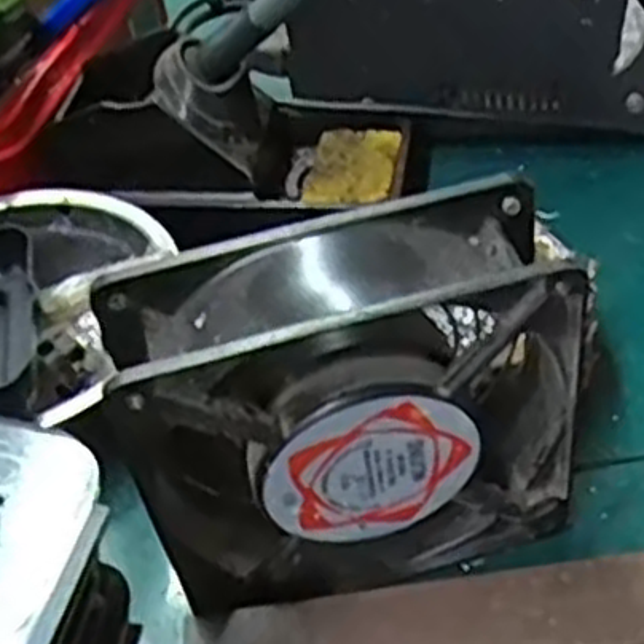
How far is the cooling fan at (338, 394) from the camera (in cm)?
29.0
